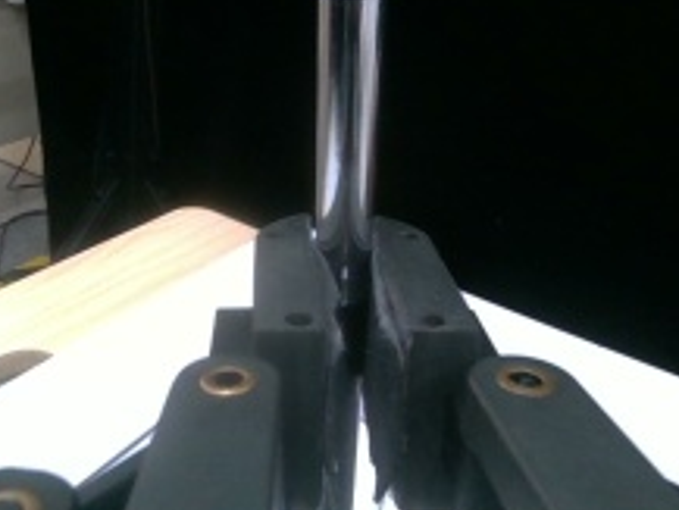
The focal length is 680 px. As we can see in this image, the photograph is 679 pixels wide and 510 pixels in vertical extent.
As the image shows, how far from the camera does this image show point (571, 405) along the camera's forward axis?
0.070m

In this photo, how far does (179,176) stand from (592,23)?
86.8 centimetres

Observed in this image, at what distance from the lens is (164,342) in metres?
0.400

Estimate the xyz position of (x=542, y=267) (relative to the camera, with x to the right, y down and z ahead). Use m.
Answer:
(0.290, 0.017, 1.015)

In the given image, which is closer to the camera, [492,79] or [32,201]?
[492,79]

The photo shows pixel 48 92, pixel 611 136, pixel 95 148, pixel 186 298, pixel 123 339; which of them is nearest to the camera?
pixel 123 339

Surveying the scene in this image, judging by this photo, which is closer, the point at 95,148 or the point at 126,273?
the point at 126,273

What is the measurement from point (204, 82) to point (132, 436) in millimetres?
1058

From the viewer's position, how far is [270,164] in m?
1.269

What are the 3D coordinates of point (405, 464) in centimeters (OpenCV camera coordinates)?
(0.8, 2.5, 8.3)

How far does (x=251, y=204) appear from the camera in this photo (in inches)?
52.60

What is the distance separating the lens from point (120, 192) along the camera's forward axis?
4.783ft

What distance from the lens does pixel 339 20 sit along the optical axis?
0.270ft

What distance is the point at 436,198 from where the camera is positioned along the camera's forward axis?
3.494 feet

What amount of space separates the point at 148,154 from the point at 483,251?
750 millimetres

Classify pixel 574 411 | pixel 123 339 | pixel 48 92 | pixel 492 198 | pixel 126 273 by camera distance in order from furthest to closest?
pixel 48 92 > pixel 492 198 > pixel 126 273 > pixel 123 339 > pixel 574 411

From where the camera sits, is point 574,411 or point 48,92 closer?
point 574,411

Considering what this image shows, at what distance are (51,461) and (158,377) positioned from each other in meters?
0.079

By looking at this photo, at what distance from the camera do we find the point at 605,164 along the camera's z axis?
3.012 ft

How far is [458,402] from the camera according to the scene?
0.258 feet

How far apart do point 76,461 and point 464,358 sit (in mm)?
280

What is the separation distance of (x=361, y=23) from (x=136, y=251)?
462 mm

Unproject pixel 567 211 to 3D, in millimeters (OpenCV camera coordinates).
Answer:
(310, -61, 965)
